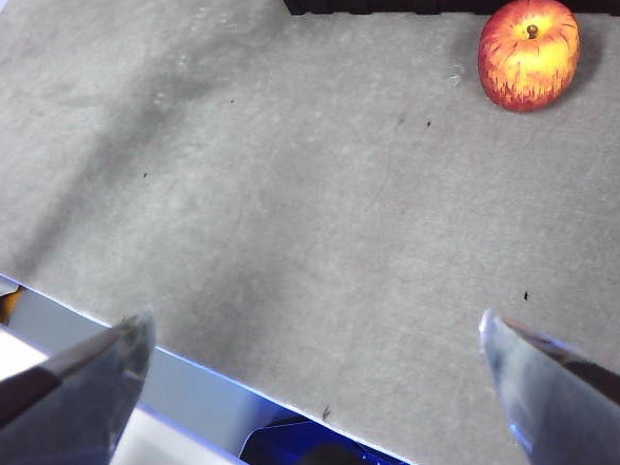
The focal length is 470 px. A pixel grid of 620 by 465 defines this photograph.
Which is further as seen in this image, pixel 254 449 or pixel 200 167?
pixel 254 449

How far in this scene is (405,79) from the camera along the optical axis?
43.8 centimetres

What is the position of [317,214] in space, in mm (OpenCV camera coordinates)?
(7, -16, 418)

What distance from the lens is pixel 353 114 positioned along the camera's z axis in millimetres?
445

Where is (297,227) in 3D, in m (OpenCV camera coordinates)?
(-0.011, -0.005, 0.421)

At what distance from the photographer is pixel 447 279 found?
353 mm

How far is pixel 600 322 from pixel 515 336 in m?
0.237

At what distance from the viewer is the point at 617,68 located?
363 millimetres

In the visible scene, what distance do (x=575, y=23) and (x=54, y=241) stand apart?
53.8cm

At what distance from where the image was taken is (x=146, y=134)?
0.552m

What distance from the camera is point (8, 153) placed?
0.645m

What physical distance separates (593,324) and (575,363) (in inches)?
9.57

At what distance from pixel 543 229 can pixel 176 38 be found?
48.7cm

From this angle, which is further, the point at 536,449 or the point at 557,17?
the point at 557,17

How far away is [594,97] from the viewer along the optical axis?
1.187 feet

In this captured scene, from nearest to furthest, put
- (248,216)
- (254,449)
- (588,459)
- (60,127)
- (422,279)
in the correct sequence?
1. (588,459)
2. (422,279)
3. (248,216)
4. (60,127)
5. (254,449)

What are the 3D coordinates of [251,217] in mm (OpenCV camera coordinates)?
(-55, -14, 446)

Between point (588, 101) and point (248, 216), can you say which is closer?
point (588, 101)

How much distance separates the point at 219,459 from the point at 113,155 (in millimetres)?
358

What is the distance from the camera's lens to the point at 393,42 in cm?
46.0

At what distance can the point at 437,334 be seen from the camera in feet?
1.120

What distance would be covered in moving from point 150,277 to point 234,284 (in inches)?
3.80

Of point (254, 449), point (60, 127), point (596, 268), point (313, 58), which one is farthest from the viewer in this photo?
point (254, 449)
